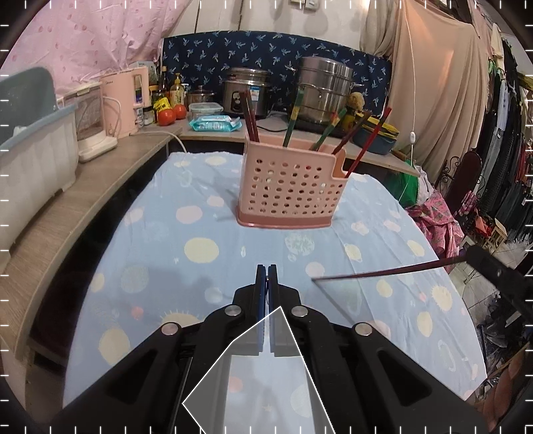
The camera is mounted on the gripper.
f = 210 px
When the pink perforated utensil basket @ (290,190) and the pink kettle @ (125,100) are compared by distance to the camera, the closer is the pink perforated utensil basket.
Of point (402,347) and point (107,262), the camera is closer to point (402,347).
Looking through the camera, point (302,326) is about 3 inches away.
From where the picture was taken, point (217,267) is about 11 inches away.
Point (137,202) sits 14 inches from the camera.
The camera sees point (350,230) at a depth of 15 inches.
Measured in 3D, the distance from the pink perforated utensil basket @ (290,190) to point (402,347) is 12 inches.
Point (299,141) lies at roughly 13 inches from the camera.
